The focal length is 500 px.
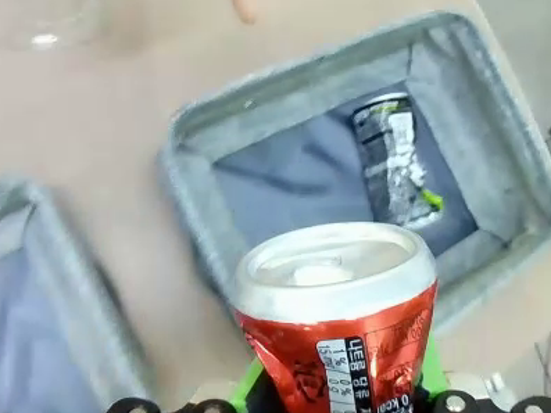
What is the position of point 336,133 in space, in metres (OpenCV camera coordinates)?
(0.052, -0.063, 0.429)

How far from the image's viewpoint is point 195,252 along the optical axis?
39.0 centimetres

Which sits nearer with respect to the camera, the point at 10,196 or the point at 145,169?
the point at 10,196

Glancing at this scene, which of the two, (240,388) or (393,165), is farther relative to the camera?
(393,165)

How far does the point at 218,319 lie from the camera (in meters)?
0.385

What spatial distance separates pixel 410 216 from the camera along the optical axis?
15.39 inches

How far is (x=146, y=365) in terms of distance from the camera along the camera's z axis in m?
0.365

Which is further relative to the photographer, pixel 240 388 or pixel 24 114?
pixel 24 114

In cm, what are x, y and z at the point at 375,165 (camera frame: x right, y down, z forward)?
(8.3, -3.5, 41.4)

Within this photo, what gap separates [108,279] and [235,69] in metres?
0.203

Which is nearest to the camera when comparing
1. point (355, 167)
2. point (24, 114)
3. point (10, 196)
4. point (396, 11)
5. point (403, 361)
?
point (403, 361)

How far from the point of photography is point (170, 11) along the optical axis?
418mm

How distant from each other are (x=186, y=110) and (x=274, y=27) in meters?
0.170

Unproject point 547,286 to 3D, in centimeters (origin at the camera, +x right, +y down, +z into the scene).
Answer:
(28.5, 8.4, 47.0)

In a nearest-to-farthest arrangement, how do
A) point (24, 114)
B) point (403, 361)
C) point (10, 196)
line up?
point (403, 361), point (10, 196), point (24, 114)

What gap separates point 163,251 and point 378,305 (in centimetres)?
31.0

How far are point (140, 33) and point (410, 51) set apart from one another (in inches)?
9.74

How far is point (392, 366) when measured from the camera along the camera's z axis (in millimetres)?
99

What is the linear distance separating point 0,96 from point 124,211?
14.7 cm

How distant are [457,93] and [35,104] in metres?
0.376

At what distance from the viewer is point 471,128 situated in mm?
448

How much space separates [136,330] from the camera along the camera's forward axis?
14.49 inches

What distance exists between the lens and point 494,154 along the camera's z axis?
1.439ft
